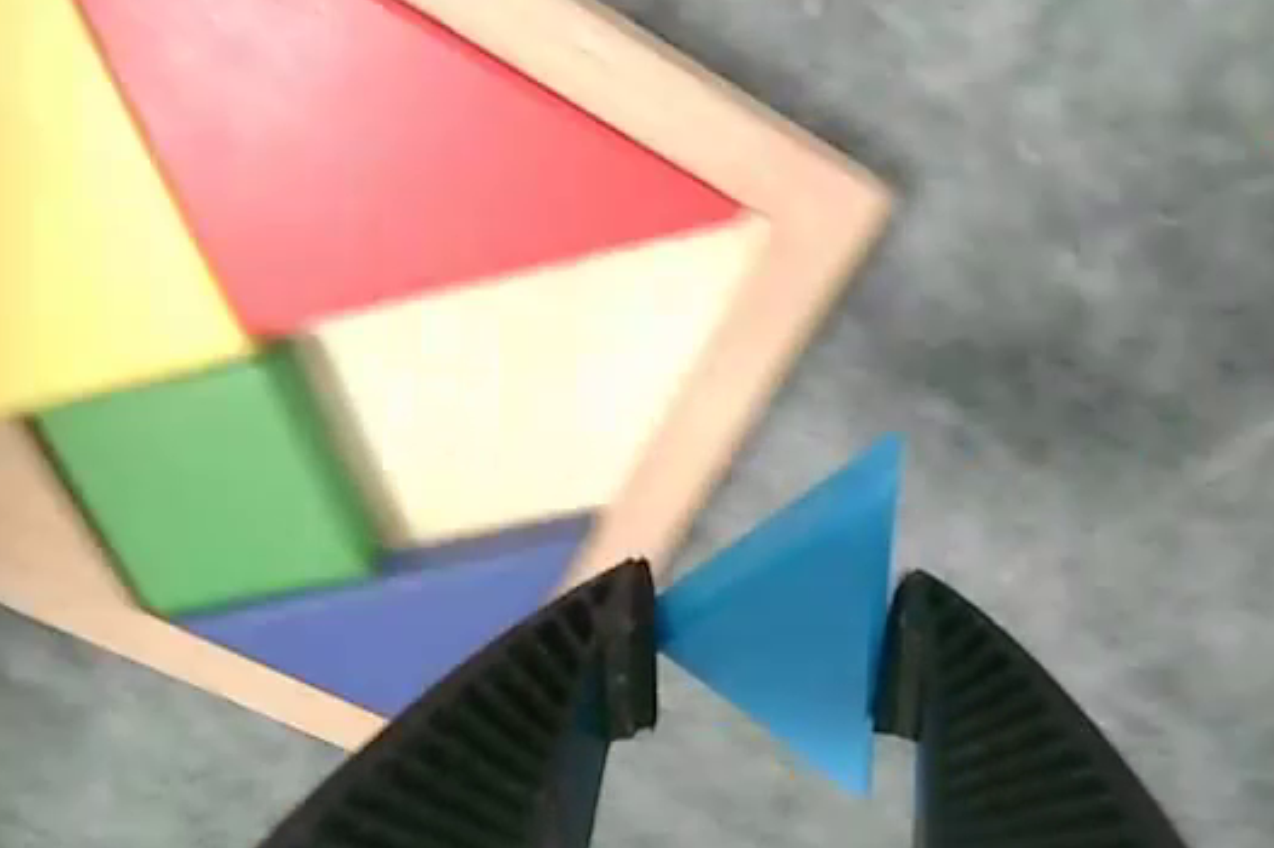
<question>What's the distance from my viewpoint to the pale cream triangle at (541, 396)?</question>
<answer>around 6.0 in</answer>
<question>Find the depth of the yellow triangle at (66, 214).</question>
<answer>around 5.4 in</answer>
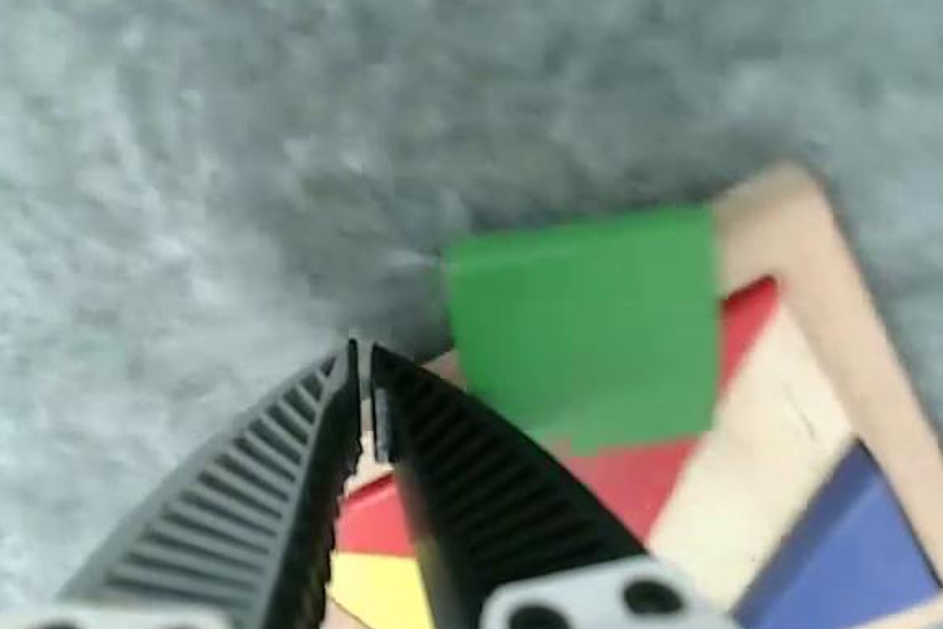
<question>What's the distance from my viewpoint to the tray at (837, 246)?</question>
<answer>around 4.4 in</answer>
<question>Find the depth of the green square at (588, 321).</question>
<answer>around 4.3 in</answer>
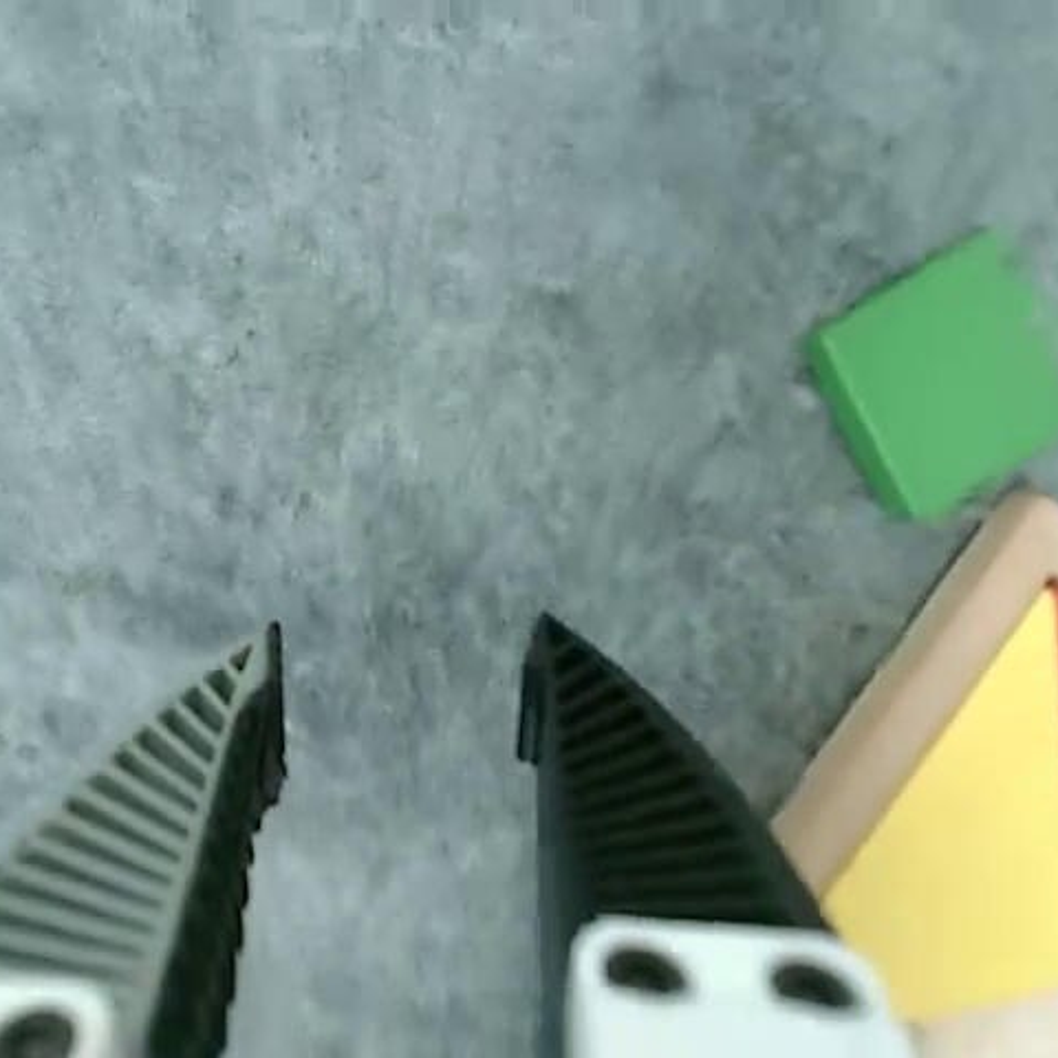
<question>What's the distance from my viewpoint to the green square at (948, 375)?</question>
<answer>around 6.0 in</answer>
